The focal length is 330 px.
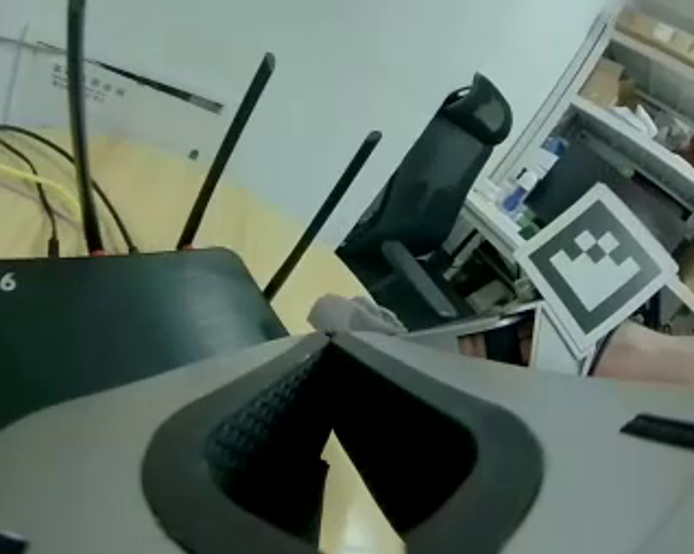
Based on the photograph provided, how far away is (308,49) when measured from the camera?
0.443 metres

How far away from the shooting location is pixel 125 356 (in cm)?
19.1

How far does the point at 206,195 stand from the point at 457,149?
0.967 m

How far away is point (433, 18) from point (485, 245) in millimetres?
981

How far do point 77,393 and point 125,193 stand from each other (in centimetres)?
25.8

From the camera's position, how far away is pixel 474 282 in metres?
1.337

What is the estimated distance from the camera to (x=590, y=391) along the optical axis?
0.070 meters

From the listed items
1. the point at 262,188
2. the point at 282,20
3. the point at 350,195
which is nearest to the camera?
the point at 282,20

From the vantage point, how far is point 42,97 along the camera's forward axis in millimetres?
294

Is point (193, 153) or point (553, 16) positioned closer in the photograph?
point (193, 153)

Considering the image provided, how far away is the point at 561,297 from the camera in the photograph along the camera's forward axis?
0.158 metres

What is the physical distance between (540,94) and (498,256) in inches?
33.73

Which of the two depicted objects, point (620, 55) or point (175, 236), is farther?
point (620, 55)

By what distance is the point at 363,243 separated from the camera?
98.3 cm

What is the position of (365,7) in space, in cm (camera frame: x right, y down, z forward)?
(3.7, -44.7, 42.6)

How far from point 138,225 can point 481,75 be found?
3.186ft

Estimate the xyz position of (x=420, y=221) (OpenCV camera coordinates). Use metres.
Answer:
(0.250, -0.182, 1.103)

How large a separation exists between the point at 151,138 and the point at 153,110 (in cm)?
4.4

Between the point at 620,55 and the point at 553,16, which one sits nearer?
the point at 553,16

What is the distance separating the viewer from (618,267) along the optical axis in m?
0.144

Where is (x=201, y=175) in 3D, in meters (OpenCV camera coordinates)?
(-0.216, -0.140, 0.443)

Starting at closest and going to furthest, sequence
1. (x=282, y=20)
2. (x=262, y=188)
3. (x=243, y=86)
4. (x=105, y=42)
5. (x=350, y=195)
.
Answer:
(x=105, y=42), (x=282, y=20), (x=243, y=86), (x=262, y=188), (x=350, y=195)

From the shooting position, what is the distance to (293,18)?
15.30 inches
